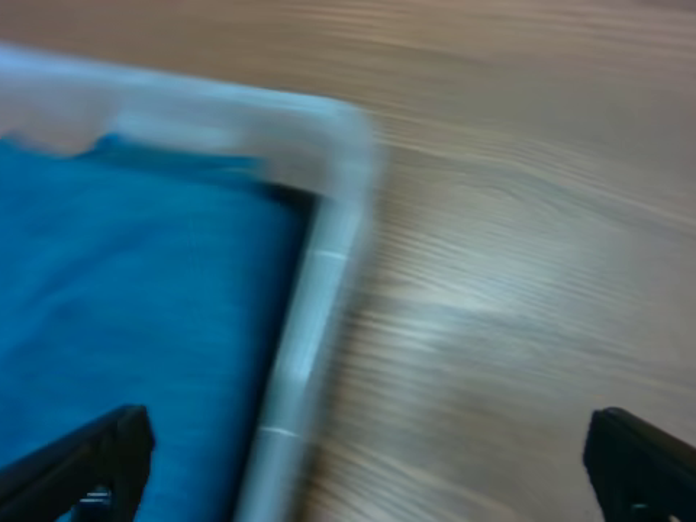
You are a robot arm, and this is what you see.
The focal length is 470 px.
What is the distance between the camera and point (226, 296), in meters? 0.234 m.
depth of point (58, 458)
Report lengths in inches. 2.8 in.
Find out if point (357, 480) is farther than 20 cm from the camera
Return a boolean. True
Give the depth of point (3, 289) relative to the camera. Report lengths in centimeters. 26.8 cm.
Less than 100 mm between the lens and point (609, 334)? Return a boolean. False
